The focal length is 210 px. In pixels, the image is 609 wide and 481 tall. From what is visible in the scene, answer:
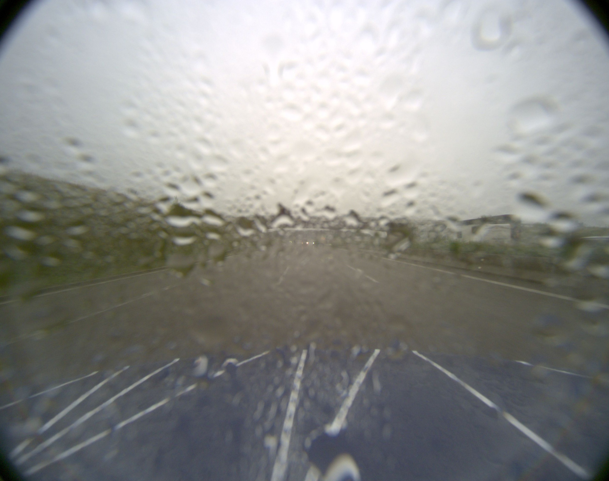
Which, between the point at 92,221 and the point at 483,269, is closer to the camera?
the point at 483,269

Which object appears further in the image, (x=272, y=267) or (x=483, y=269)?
(x=272, y=267)

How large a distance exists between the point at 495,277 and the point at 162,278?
1479cm

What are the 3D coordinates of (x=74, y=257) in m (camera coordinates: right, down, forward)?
(-14.13, 0.86, 13.05)

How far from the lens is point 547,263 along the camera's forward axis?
6.90m

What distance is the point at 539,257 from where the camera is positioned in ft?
23.9

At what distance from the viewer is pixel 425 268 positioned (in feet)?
40.0

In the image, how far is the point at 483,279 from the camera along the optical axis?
885cm

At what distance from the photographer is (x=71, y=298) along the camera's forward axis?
7.13 meters

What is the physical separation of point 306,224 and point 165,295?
59.3 meters

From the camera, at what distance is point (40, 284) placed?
31.9 feet

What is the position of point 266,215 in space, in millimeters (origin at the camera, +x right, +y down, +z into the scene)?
(-12734, -8764, 68778)

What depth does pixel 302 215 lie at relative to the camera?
6759cm

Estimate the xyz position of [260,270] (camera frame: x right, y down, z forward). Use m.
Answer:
(-2.63, 1.62, 12.39)

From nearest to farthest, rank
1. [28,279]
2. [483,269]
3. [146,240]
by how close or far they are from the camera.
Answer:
[483,269], [28,279], [146,240]

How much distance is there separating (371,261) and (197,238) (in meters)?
25.1

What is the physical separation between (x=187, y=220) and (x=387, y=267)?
99.1 feet

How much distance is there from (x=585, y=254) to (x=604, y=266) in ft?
1.69

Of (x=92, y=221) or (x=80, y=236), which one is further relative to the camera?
(x=92, y=221)

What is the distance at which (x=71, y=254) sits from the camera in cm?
1302

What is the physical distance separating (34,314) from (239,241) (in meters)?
45.3

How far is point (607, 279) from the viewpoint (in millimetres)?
5332

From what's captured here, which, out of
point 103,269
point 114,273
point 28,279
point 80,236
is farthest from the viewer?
point 80,236
